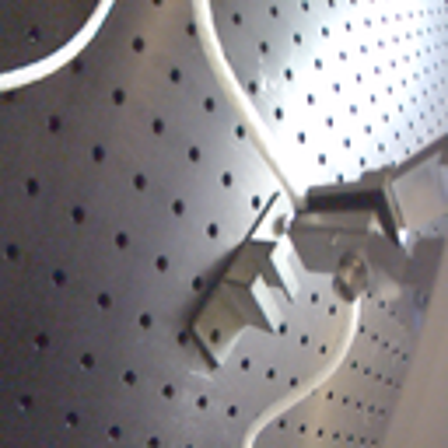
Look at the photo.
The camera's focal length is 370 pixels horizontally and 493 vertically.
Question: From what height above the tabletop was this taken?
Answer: The camera is 17.8 centimetres above the tabletop.

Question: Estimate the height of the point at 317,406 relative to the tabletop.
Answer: Measured up from the tabletop, the point at 317,406 is at 0.0 centimetres.

